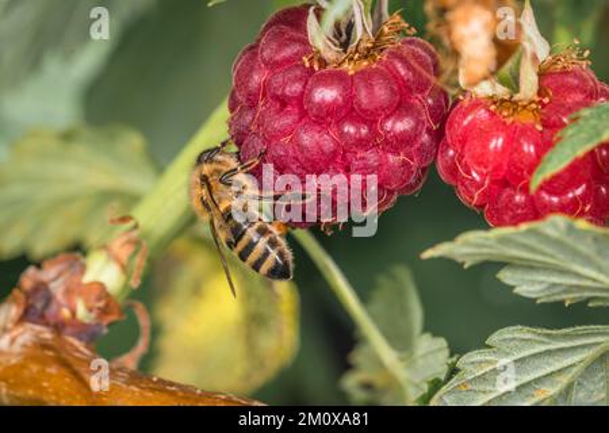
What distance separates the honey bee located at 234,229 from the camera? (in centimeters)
17.3

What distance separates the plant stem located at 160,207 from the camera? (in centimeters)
18.0

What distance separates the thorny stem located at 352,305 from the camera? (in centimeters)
18.9

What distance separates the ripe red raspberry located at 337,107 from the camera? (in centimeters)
15.4

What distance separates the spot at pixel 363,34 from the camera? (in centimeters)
15.5

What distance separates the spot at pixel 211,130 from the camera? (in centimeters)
17.7

